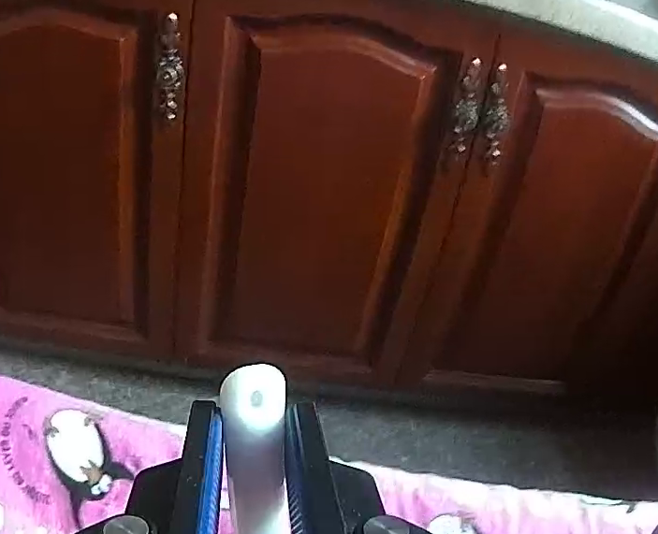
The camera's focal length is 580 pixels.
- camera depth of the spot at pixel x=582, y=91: 73.7 cm
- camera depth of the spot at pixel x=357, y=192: 81.9 cm
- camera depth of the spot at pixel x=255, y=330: 95.4 cm
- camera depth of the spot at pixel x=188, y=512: 8.0 cm
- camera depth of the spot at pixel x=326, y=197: 82.3 cm
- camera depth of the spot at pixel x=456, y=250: 87.3 cm
